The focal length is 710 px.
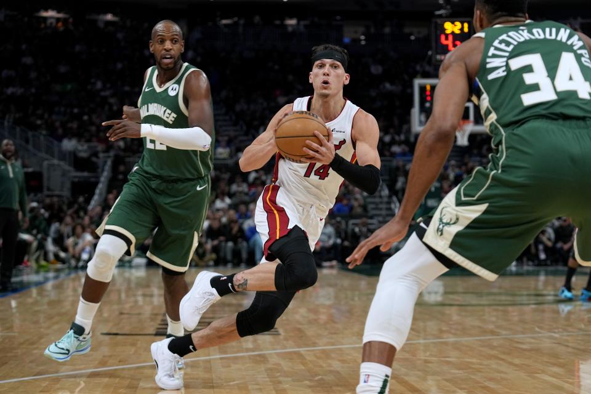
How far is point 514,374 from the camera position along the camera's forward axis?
4777mm

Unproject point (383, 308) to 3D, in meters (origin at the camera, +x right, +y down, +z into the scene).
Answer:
(0.35, 0.44, 2.82)

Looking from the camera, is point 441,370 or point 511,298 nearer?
point 441,370

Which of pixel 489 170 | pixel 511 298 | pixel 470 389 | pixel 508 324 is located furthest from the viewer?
pixel 511 298

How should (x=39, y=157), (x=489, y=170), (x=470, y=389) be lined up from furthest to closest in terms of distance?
(x=39, y=157), (x=470, y=389), (x=489, y=170)

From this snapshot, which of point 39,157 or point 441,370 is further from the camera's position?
point 39,157

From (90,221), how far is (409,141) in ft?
41.6

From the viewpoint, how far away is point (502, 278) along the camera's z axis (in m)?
14.2

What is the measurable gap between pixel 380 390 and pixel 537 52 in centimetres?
148

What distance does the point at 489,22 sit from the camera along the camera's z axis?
3.08m

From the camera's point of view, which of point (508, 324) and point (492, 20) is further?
point (508, 324)

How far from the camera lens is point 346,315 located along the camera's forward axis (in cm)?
817

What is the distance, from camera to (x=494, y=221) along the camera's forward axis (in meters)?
2.76

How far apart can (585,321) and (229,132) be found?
1975cm

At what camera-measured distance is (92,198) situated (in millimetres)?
20984

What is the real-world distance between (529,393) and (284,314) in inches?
173

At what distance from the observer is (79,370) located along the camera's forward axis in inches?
193

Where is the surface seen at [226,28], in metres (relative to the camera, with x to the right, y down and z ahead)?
(-2.93, -7.12, 30.14)

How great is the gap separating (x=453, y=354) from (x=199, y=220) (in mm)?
2231

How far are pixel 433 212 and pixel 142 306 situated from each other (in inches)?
260

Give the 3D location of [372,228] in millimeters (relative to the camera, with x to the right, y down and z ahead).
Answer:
(2058, 828, 19000)

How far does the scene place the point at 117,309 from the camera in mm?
8672

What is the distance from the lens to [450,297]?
33.9 feet
